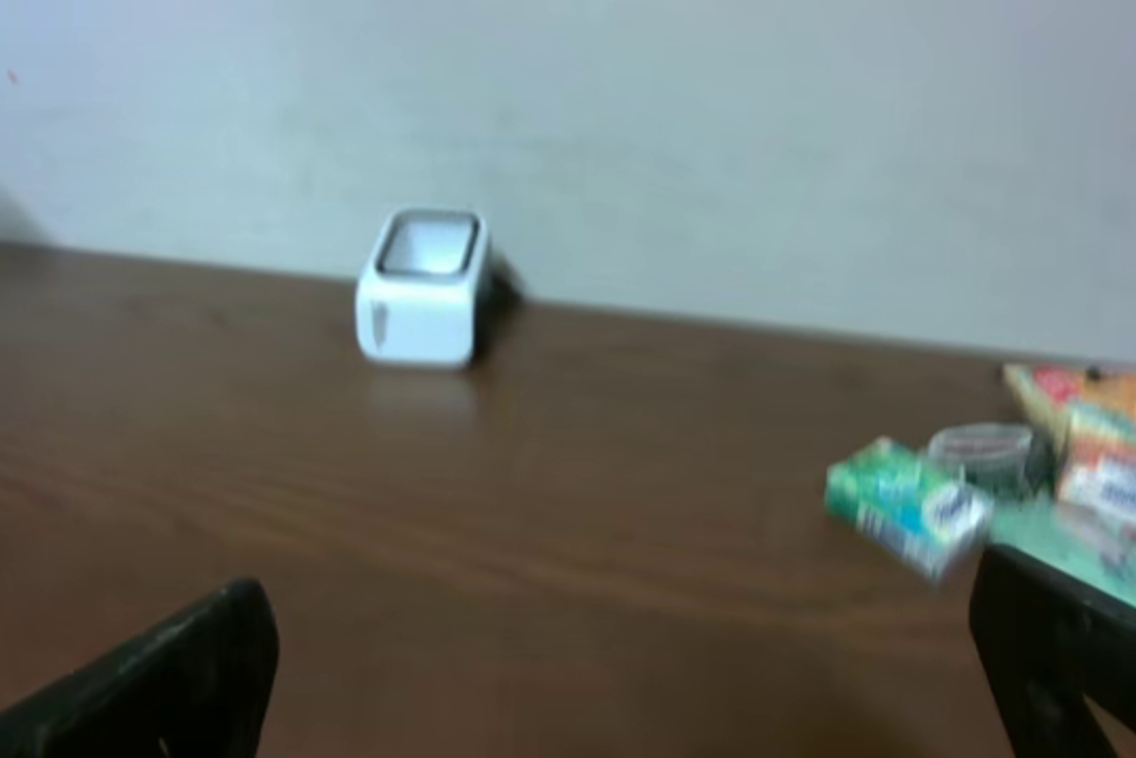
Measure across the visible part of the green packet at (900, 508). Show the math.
True size ≈ 5.1 cm
Edge pixels: (878, 542), (928, 466)
Size in pixels = √((928 − 878)² + (542 − 466)²) = 91 px
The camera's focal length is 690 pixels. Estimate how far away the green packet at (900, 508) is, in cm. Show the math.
Depth = focal length × true size ÷ size in pixels = 690 × 5.1 ÷ 91 = 38.7 cm
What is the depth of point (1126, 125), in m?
0.487
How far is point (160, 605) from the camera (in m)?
0.313
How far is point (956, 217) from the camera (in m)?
0.533
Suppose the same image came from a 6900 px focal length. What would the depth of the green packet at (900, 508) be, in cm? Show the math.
Depth = focal length × true size ÷ size in pixels = 6900 × 5.1 ÷ 91 = 386.7 cm
